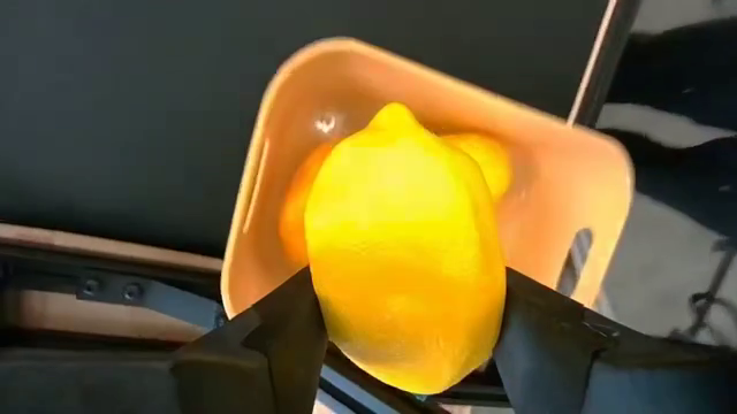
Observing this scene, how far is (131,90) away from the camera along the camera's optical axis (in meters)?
0.211

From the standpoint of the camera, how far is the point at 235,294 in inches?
6.91

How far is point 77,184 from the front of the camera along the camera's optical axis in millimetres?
216

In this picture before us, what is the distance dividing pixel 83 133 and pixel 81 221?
0.052 metres

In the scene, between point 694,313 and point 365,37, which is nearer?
point 365,37

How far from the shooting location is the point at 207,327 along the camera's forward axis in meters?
0.218

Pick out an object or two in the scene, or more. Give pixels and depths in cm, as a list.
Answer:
- yellow lemon [403, 243]: 8.1 cm
- yellow-orange bin [266, 173]: 18.1 cm

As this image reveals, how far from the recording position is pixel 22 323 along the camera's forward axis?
0.222 m

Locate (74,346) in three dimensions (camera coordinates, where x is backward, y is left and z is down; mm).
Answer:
(-224, 181, 83)

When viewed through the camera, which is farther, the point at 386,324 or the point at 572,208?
the point at 572,208

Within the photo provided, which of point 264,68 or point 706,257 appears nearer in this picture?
point 264,68

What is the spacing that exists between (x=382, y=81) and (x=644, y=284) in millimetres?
1680

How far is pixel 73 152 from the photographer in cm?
21.1

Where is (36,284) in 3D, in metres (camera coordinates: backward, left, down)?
(-0.210, 0.191, 0.042)

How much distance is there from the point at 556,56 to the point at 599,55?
0.035 meters

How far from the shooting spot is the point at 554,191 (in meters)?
0.233

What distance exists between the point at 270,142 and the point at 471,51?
6.54 inches

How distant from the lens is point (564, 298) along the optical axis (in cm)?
7.8
